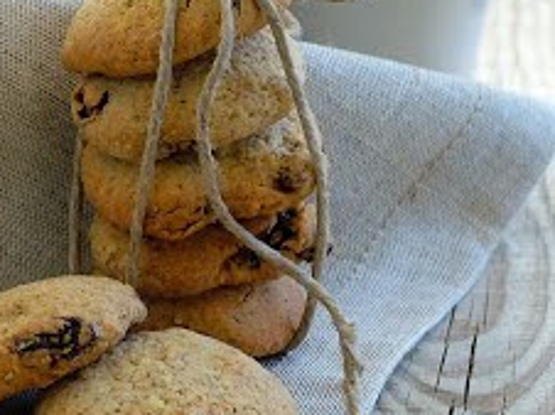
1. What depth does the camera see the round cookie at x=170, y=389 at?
65.5 centimeters
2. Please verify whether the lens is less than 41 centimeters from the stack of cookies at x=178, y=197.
no
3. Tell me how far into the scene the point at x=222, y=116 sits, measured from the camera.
68.4 centimeters
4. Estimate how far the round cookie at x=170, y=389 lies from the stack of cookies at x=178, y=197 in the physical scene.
5.4 centimeters
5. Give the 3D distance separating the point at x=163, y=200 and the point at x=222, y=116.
2.4 centimeters
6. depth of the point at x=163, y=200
69.1 centimeters
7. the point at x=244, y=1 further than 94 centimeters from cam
no
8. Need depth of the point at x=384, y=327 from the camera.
74.2 centimeters
